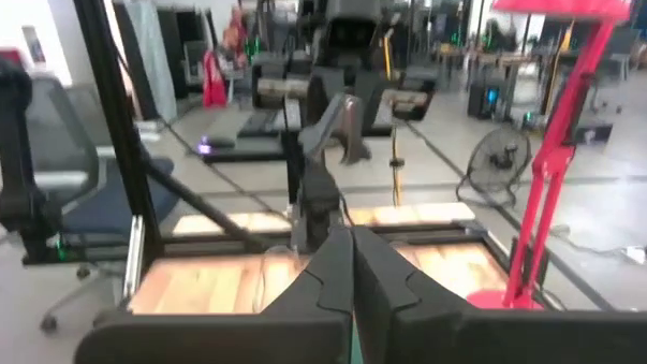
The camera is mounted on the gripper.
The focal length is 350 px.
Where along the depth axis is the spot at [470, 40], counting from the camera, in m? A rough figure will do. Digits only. 5.67
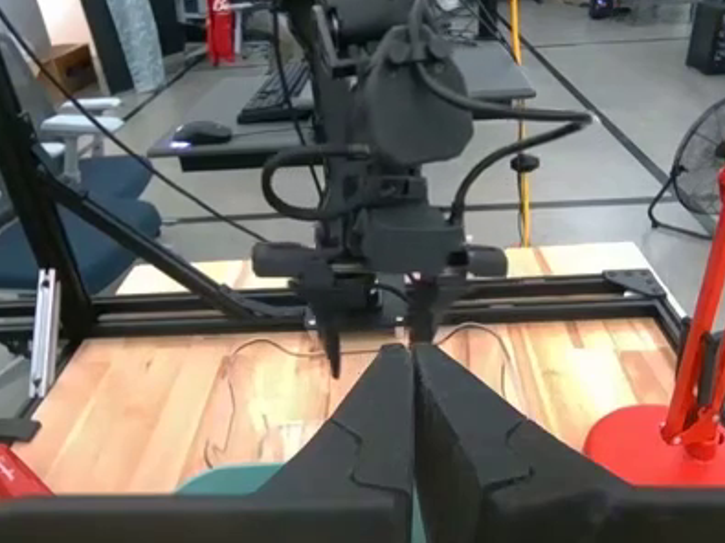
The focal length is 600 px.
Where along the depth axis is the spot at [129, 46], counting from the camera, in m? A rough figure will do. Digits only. 5.33
